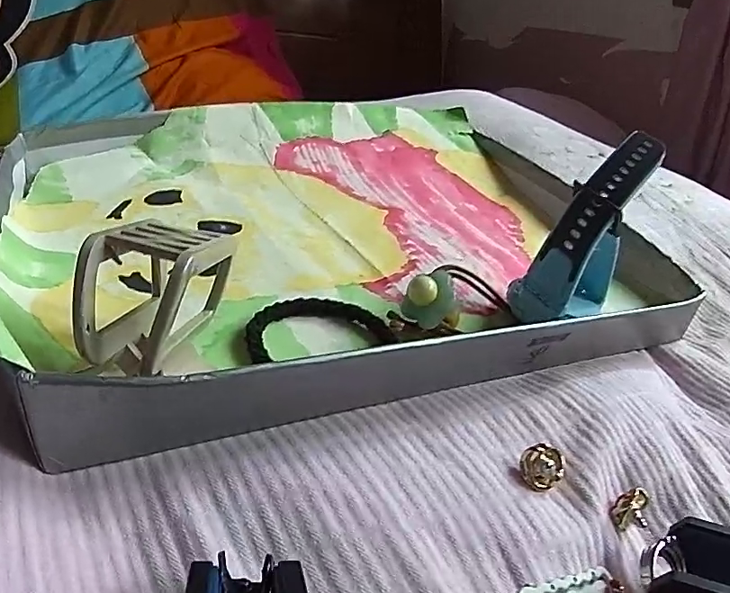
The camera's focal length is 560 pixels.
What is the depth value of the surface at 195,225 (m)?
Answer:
roughly 0.269 m
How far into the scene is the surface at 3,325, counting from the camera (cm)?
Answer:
roughly 12.1 cm
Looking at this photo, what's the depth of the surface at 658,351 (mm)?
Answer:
roughly 280 mm
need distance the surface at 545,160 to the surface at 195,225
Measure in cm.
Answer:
roughly 31.7 cm
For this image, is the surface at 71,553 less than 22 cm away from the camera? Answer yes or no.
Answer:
yes
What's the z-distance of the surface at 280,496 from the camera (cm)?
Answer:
roughly 13.7 cm
